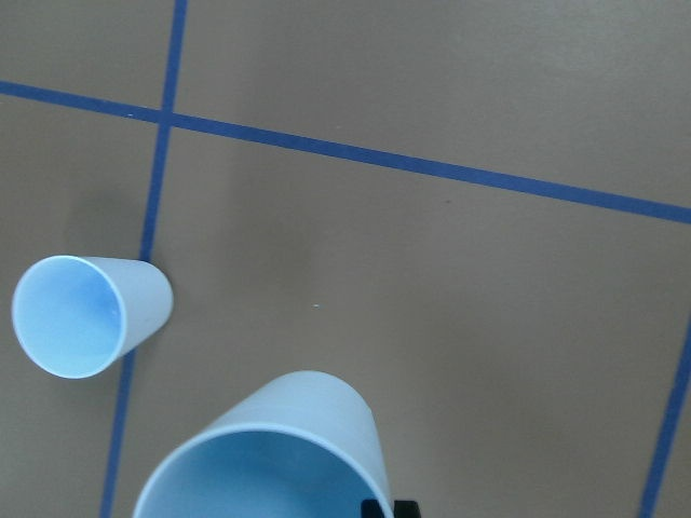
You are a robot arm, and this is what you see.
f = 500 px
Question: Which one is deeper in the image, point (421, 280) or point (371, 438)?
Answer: Out of point (371, 438) and point (421, 280), the one further from the camera is point (421, 280).

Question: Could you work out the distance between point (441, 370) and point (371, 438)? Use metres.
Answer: From point (441, 370) to point (371, 438) it is 0.188 meters.

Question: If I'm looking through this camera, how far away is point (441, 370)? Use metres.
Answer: Point (441, 370) has a depth from the camera of 0.359 meters.

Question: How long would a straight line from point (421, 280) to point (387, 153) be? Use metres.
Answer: The distance separating point (421, 280) and point (387, 153) is roughly 0.093 meters.

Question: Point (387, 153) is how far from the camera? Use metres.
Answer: From where the picture was taken, point (387, 153) is about 0.353 meters away.

